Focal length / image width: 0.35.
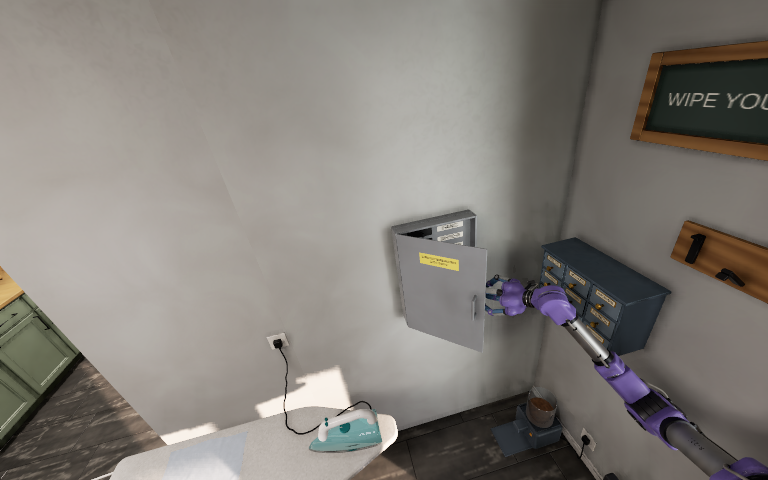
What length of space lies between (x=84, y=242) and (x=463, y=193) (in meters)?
1.428

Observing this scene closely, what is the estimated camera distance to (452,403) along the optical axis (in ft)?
6.381

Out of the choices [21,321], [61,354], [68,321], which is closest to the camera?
[68,321]

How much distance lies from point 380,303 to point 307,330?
14.80 inches

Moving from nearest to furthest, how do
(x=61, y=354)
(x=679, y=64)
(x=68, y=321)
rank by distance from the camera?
1. (x=679, y=64)
2. (x=68, y=321)
3. (x=61, y=354)

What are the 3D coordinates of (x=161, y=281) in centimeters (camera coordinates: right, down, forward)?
(-87.6, 16.3, 114.4)

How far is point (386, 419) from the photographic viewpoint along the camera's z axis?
1172 millimetres

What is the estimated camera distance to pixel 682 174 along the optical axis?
0.900m

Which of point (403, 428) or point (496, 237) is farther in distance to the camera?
point (403, 428)

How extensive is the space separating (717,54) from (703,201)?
391 mm

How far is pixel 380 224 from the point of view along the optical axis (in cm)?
123.2

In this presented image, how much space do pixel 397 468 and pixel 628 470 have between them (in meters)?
1.185

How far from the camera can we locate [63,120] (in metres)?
0.860

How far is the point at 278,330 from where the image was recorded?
1.371m

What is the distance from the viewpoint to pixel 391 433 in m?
1.123

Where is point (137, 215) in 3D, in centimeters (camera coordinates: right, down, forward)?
(-86.4, -8.6, 101.8)

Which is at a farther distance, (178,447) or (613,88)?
(178,447)

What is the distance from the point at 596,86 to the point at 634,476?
1735mm

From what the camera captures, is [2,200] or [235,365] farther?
[235,365]

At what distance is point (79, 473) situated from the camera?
2.001m

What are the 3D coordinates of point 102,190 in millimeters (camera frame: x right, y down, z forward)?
(-932, -164, 962)

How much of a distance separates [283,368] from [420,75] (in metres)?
1.465

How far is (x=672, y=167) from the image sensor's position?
3.025ft
